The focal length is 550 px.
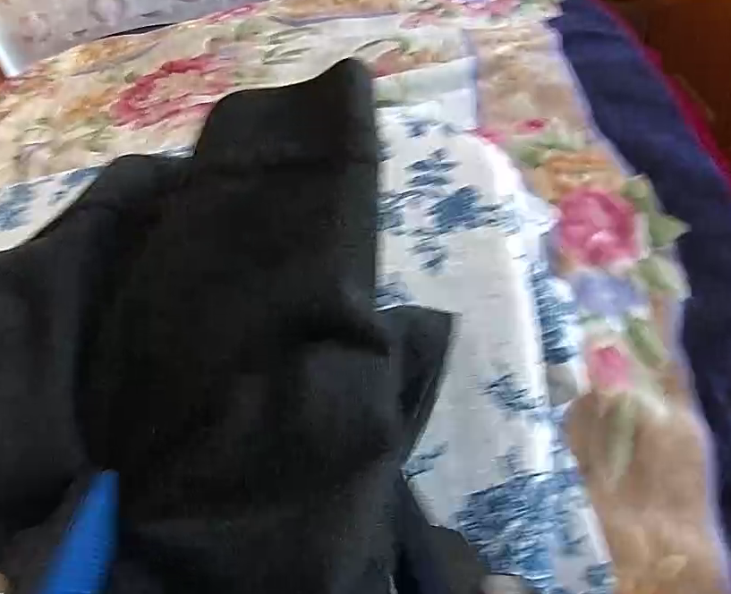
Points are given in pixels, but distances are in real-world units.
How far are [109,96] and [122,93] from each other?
1.13 inches

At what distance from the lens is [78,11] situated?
5.077 feet

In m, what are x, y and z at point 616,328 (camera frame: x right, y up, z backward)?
(0.244, -0.026, -0.495)

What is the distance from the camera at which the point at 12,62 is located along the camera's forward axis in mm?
1649

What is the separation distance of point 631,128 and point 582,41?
32.0 cm

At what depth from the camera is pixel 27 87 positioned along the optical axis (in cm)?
105.7

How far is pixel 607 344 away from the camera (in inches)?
18.98

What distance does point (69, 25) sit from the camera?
158.0 centimetres

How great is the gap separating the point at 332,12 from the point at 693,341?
3.115 ft

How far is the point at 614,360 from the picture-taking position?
18.46 inches

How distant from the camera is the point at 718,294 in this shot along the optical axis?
1.660 feet

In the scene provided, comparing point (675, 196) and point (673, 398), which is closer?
point (673, 398)

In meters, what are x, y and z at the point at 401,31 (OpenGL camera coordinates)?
(0.088, 0.506, -0.981)

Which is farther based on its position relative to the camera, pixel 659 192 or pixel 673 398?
pixel 659 192

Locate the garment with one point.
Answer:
(213, 304)

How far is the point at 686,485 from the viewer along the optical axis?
1.216 ft

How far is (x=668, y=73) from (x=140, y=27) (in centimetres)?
166.1
